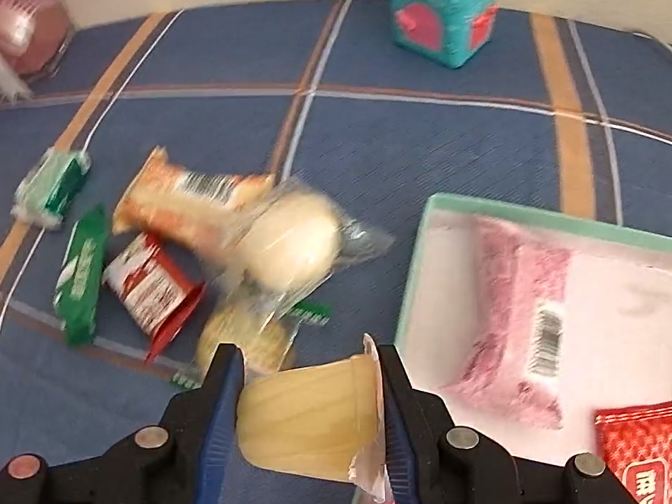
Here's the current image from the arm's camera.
I need the actual distance from the pink packet at (511, 377) to the green-rimmed white box at (644, 297), not the on-screen one. around 123 mm
Which is closer to where the photo was taken from, the red packet at (637, 437) or the green-rimmed white box? the red packet
open gripper how much for the round bun? around 57 mm
